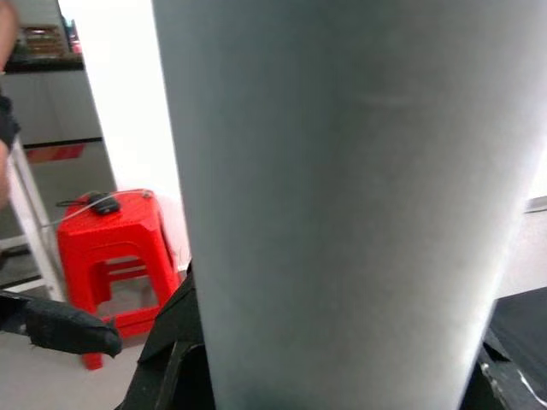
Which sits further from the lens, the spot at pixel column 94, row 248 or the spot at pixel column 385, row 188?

The spot at pixel column 94, row 248 sits farther back.

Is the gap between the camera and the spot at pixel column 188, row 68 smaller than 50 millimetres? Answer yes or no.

No

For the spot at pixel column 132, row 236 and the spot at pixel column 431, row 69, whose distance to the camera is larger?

The spot at pixel column 132, row 236 is the more distant one.

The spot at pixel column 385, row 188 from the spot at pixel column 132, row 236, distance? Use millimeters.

Straight line: 1011 millimetres.

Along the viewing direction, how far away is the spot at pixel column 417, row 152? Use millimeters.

The depth is 67 millimetres.

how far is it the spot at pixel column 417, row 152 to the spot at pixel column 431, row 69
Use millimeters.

My estimate is 15 millimetres.

